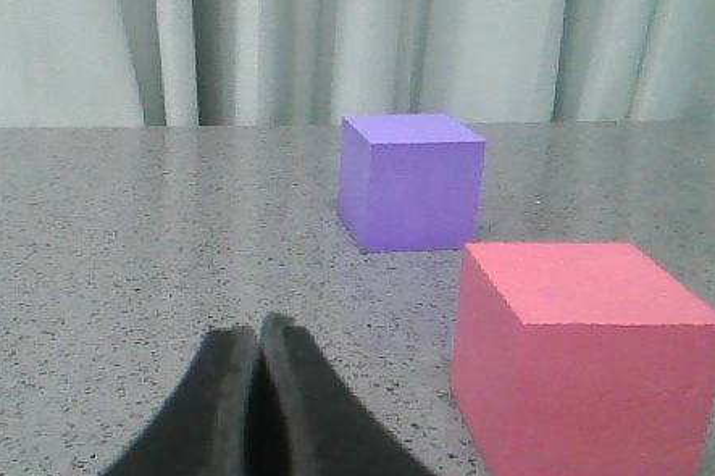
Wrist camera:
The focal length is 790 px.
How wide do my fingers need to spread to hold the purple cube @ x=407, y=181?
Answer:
8.0 cm
